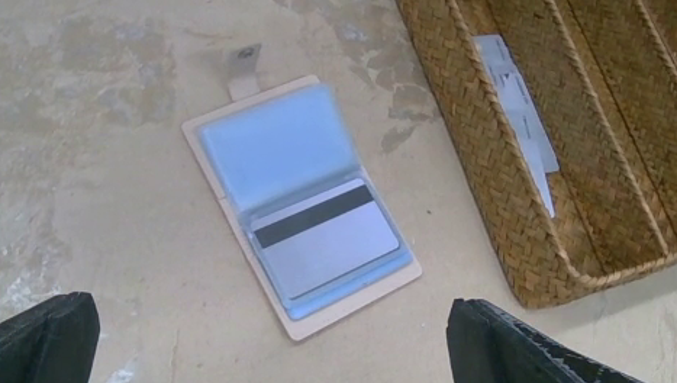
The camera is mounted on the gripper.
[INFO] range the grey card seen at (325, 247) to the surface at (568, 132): 8.3 inches
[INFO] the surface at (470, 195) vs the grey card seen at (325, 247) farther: the surface at (470, 195)
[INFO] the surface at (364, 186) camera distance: 16.7 inches
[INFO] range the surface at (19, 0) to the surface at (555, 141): 15.6 inches
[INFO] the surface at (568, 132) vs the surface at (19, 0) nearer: the surface at (19, 0)
